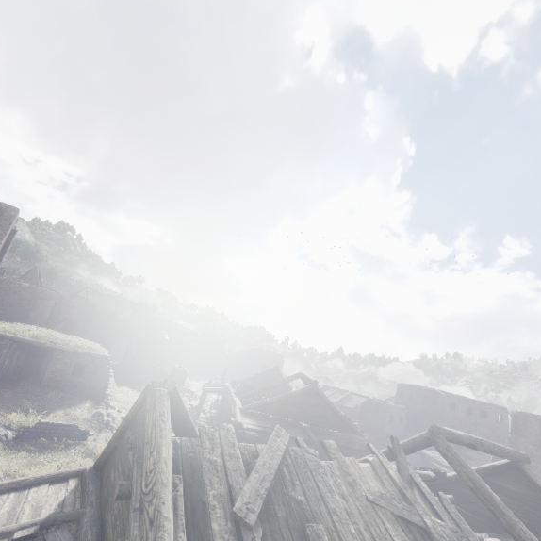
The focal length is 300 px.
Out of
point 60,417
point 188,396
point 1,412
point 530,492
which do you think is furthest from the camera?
point 188,396

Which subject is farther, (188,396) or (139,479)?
(188,396)

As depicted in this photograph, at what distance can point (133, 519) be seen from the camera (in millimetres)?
3853

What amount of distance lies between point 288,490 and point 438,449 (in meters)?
6.70

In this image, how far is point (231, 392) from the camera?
25.7 meters

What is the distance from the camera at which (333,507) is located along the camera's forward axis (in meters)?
5.64

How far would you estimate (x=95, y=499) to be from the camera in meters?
7.01

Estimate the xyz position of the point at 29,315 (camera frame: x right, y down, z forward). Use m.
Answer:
(-20.73, 3.92, 24.94)

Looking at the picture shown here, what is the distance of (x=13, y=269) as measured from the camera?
223 feet

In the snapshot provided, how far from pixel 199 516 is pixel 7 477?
41.5 feet

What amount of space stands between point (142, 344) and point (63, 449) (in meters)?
16.7

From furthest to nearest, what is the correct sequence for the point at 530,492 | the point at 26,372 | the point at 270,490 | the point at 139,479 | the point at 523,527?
the point at 26,372
the point at 530,492
the point at 523,527
the point at 270,490
the point at 139,479

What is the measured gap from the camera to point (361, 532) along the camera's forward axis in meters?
5.50

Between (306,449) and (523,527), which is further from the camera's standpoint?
(523,527)

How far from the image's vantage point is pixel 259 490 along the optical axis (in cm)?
507

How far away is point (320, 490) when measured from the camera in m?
5.86

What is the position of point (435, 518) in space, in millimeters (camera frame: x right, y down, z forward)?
(3593, 5446, 6612)

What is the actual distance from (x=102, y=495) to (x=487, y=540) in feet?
39.8

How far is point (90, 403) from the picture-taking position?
18.8m

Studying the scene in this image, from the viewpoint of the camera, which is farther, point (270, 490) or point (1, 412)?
point (1, 412)

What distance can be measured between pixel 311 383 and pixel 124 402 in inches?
540

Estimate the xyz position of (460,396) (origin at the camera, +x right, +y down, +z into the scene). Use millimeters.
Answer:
(24828, 16676, 40330)

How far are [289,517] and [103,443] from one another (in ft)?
48.7
